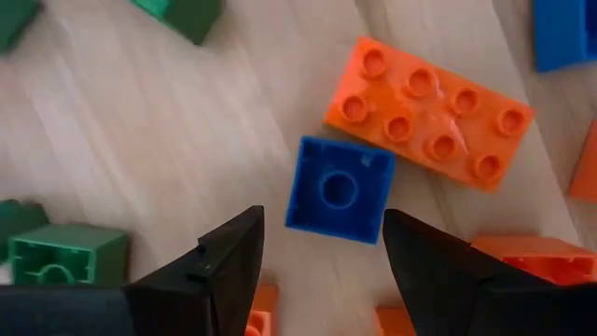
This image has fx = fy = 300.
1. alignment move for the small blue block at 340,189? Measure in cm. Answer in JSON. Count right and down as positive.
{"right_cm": 0.3, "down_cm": -1.3}
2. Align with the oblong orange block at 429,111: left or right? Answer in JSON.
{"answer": "right"}
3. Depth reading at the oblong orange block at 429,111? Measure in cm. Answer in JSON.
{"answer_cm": 10.2}
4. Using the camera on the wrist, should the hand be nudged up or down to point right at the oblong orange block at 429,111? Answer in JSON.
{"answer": "up"}
